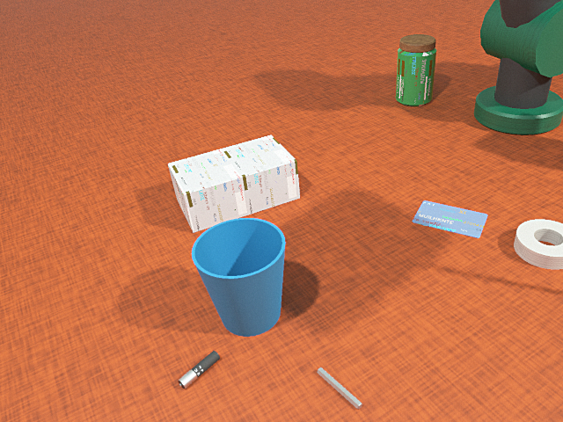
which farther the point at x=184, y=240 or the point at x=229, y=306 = the point at x=184, y=240
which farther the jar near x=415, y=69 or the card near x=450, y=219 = the jar
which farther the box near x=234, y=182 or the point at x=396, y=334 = the box near x=234, y=182
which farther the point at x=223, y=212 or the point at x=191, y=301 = the point at x=223, y=212
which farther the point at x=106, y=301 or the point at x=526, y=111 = the point at x=526, y=111
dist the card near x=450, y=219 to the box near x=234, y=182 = 288 mm
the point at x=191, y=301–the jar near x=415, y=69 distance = 589 mm
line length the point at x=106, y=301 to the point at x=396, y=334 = 330 mm
